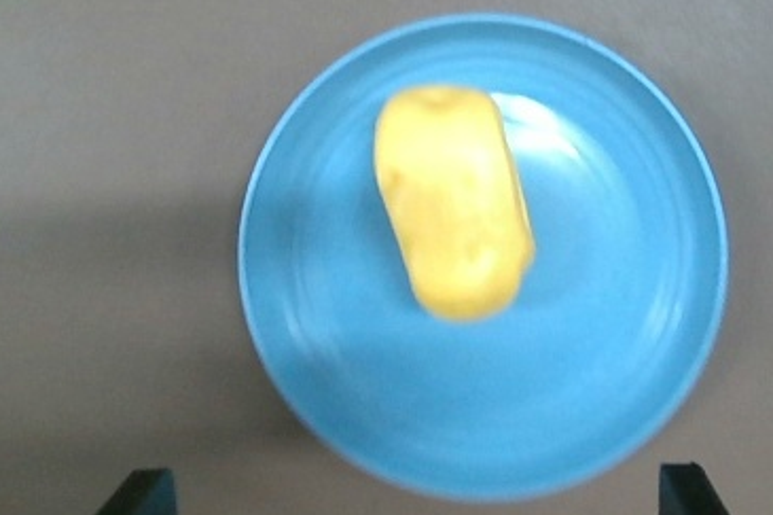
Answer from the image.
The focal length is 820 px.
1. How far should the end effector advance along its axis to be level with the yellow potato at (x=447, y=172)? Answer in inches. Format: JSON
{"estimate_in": 6}
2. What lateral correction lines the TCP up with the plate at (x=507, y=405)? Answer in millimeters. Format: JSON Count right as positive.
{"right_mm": 27}
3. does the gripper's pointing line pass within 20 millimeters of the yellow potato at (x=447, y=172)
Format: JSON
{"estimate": false}
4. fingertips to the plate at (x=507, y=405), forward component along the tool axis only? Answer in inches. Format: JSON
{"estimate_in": 7}
